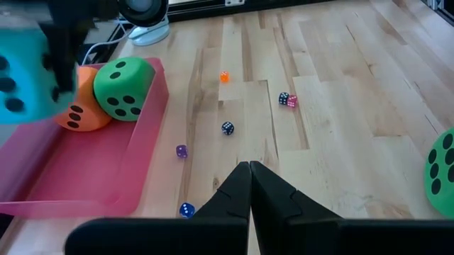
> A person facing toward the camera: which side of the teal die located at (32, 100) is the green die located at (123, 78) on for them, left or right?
left
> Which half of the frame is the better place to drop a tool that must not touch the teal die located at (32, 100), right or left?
right
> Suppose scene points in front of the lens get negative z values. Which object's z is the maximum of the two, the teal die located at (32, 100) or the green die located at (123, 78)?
the teal die
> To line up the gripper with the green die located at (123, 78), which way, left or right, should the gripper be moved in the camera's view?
left
